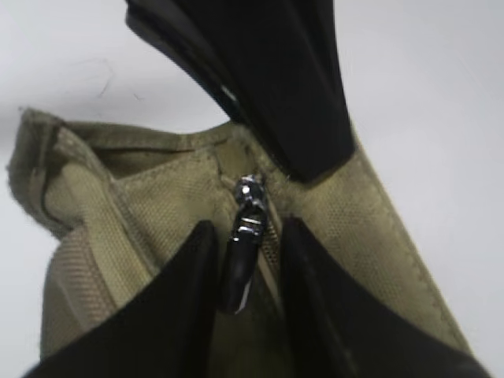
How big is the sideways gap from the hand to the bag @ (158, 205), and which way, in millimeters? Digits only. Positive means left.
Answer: 31
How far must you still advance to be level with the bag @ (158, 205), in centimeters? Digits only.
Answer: 1.8
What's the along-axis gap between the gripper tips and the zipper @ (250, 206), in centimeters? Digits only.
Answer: 1.5
